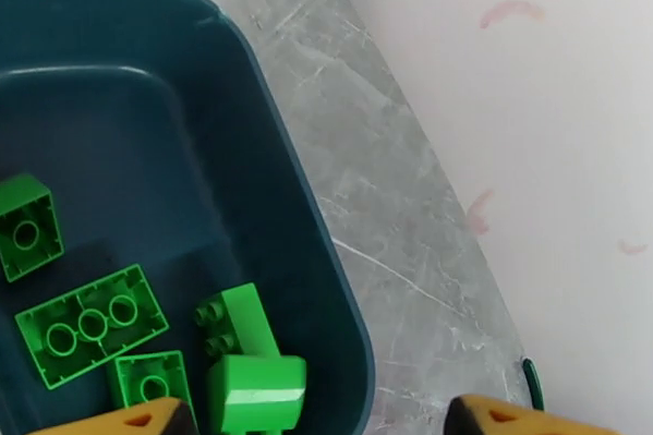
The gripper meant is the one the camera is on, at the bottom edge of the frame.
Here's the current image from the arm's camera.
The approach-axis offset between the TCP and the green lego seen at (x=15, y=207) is 0.072 metres.
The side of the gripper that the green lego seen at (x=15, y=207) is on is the left.
